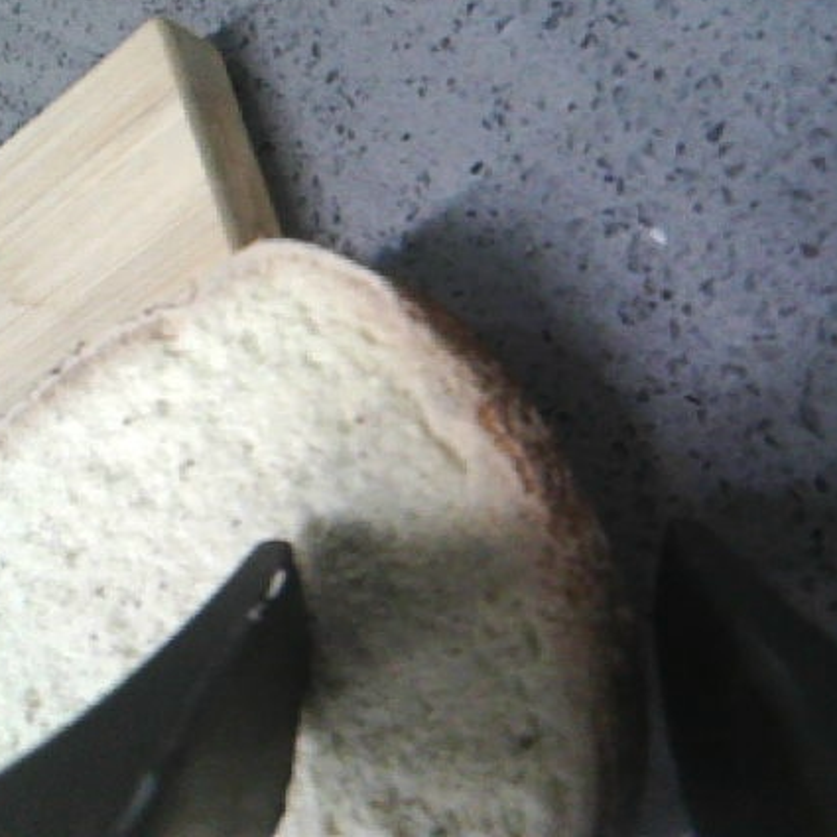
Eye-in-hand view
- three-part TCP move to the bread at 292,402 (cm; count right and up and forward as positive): -3, 2, 2
